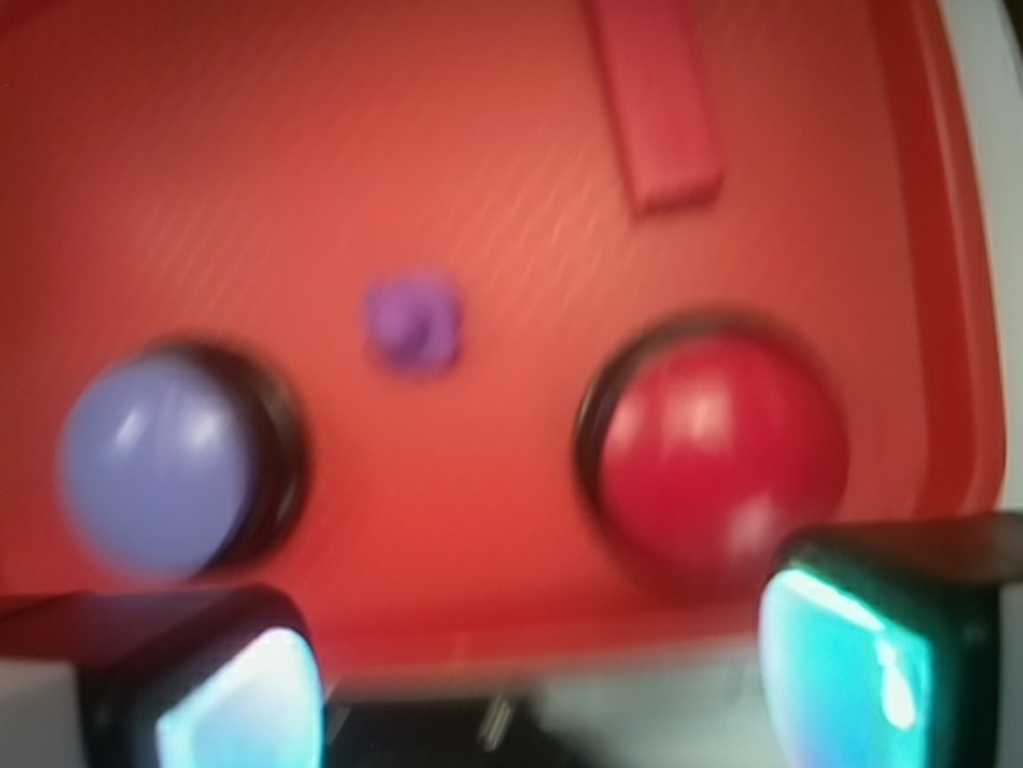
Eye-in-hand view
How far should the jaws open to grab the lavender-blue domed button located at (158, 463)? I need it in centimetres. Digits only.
8.2
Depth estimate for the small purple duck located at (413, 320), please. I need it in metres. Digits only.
0.182
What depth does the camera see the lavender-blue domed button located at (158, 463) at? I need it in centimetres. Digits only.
18.1
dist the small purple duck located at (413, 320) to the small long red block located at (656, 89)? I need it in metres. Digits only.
0.105
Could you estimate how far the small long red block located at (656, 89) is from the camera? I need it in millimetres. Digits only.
180
